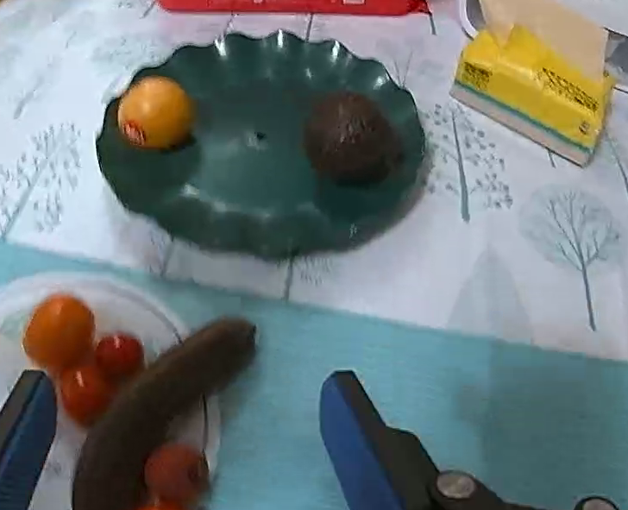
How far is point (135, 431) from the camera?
0.766 feet

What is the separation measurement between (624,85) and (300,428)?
48.2 centimetres

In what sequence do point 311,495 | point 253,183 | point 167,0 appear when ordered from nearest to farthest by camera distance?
1. point 311,495
2. point 253,183
3. point 167,0

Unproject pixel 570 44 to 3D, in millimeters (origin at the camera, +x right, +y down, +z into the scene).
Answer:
(231, -173, 391)

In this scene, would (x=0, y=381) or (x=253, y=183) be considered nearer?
(x=0, y=381)

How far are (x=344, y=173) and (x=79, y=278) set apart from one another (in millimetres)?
185

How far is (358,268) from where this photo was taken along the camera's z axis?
0.333m

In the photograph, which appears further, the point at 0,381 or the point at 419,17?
the point at 419,17

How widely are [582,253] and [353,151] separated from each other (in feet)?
0.610

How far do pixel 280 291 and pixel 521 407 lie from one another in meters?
0.163

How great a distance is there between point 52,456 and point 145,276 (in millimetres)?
127

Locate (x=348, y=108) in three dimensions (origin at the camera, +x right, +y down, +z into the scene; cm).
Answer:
(2.5, -9.4, 33.4)

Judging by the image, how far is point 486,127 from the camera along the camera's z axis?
422 mm

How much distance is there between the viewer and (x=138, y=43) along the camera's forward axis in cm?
47.9

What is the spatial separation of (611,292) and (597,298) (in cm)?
1.5

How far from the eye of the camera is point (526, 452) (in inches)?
10.58

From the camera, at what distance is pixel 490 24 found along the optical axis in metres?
0.406

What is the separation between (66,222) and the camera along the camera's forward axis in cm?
34.0

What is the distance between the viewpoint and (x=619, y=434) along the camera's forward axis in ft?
0.900

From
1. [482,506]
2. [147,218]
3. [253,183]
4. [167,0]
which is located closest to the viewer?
[482,506]

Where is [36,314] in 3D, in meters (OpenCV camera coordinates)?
(-0.148, 0.033, 0.254)

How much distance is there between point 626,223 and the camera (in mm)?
370

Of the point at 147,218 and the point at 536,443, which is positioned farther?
the point at 147,218
